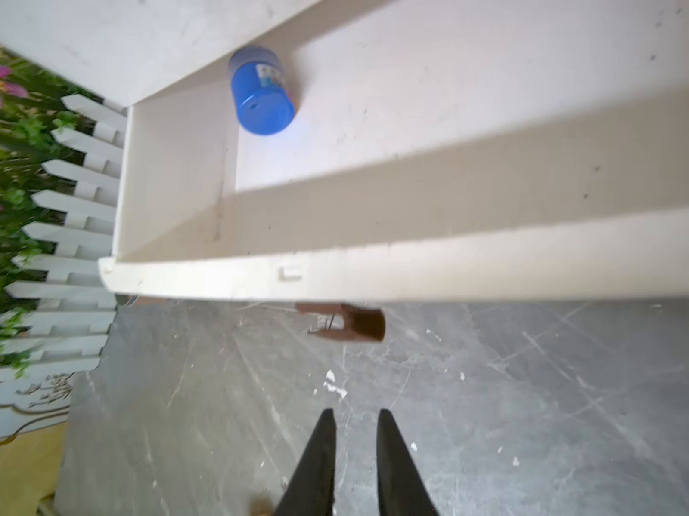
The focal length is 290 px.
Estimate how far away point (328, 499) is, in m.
0.067
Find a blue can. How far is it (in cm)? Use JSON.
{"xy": [265, 110], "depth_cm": 15.7}
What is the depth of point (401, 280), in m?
0.074
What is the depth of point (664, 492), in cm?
14.7
